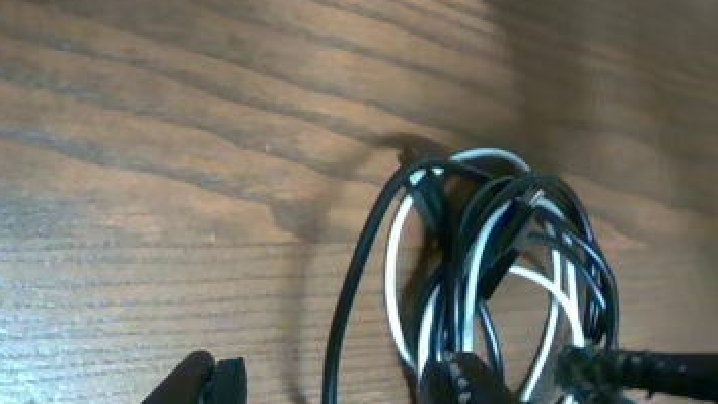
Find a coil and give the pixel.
(495, 230)

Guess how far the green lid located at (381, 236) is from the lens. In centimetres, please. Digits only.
not visible

